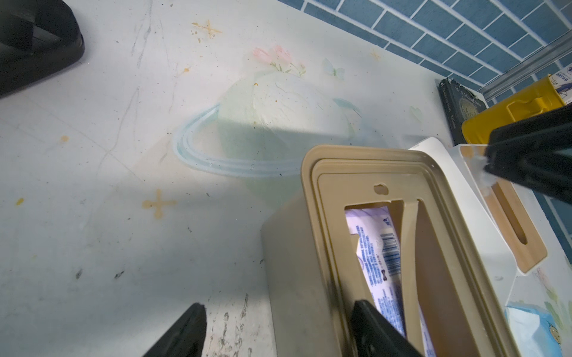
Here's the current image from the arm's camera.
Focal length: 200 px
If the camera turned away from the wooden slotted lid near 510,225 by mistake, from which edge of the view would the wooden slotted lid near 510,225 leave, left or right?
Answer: right
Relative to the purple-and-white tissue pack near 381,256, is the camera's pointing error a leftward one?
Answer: yes
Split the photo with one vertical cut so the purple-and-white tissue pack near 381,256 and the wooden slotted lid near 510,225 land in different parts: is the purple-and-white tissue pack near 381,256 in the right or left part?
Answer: left
